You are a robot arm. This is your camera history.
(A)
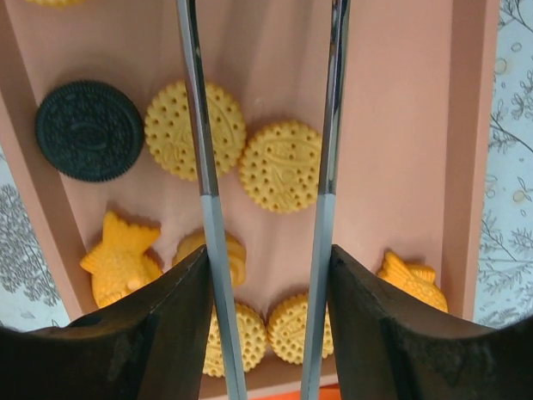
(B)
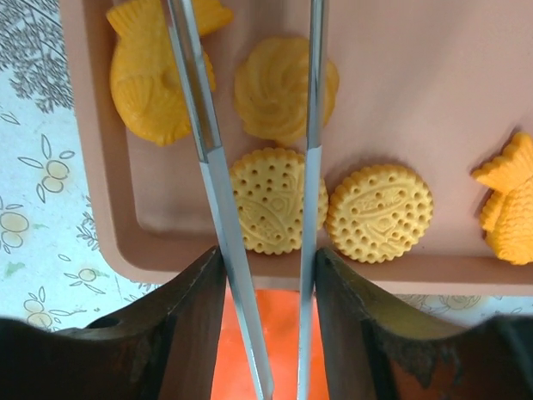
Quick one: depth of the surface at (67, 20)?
0.117 meters

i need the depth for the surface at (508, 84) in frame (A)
0.224 meters

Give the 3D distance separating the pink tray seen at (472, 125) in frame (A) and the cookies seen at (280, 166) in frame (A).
0.103 meters

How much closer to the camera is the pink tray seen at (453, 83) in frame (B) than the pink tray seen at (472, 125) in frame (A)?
0.036 meters

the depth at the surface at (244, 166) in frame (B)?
0.153 meters

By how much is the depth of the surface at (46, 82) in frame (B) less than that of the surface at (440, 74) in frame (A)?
0.040 meters

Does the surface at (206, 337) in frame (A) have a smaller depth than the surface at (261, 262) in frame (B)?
yes

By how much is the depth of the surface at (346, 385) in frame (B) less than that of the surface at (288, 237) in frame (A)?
0.127 meters

